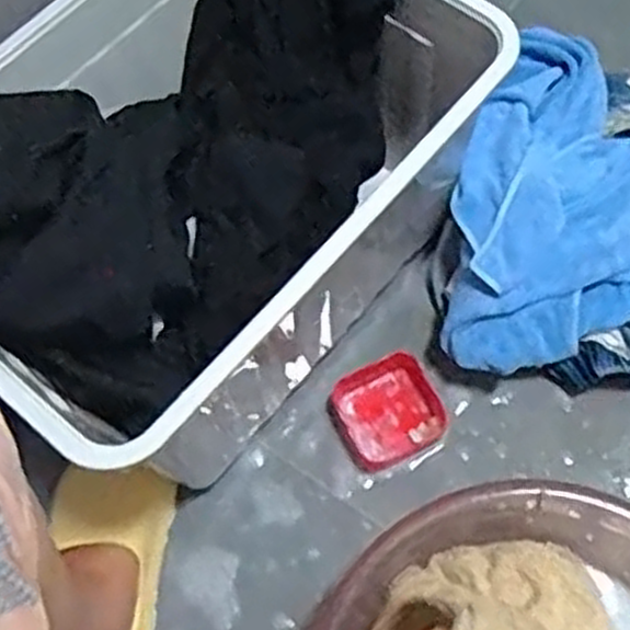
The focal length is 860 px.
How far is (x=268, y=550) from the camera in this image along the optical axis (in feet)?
2.580

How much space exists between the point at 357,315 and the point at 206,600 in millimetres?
287

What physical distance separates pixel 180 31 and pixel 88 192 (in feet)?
0.803

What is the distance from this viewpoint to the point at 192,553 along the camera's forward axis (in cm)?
78.4

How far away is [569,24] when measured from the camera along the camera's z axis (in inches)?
37.31

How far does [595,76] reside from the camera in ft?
2.776

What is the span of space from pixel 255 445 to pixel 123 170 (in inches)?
12.39

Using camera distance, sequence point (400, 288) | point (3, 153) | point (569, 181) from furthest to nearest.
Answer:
point (400, 288) > point (569, 181) > point (3, 153)

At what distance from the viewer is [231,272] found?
2.088 ft

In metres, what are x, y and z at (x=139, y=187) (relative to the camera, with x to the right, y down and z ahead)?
(-0.123, -0.090, 0.608)

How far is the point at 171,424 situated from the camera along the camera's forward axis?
535mm

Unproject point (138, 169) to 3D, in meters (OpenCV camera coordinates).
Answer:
(-0.125, -0.103, 0.609)

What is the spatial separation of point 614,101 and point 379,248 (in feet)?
0.972

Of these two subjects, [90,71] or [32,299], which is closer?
[32,299]

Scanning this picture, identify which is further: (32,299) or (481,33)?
(481,33)

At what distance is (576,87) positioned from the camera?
0.830 m

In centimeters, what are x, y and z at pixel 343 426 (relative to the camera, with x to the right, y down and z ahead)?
(2.7, 10.1, 80.2)

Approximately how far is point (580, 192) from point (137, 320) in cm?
40.1

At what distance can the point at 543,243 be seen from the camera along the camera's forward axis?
72.3 centimetres

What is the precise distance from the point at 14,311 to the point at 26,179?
92mm

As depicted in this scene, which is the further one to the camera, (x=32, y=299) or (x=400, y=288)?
(x=400, y=288)

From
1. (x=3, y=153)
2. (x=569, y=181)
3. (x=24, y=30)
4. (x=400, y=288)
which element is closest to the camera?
(x=3, y=153)

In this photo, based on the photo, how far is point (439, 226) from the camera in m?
0.849
